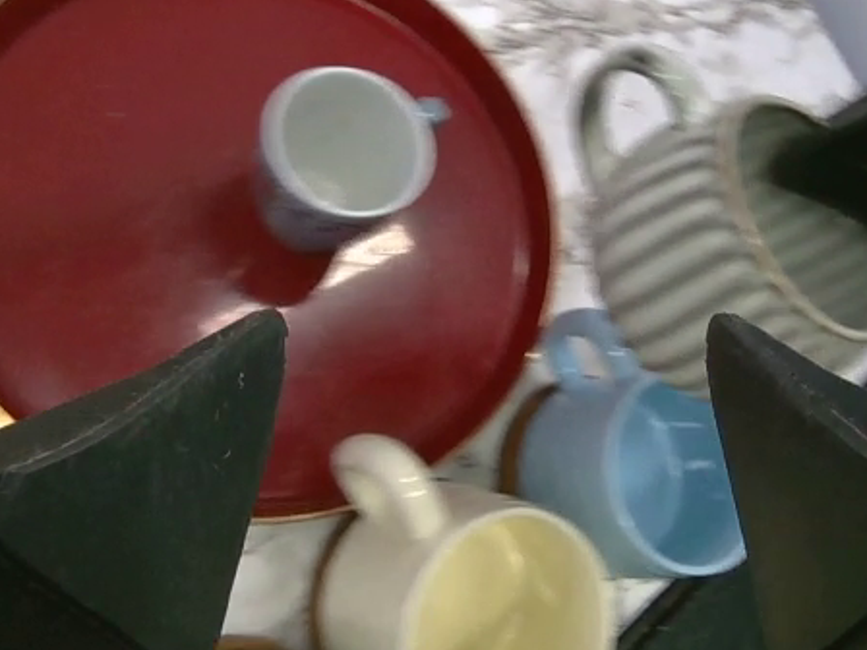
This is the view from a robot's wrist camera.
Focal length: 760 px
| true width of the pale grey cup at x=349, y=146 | 7.3 centimeters |
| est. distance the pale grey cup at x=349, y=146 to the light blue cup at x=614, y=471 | 19.4 centimeters |
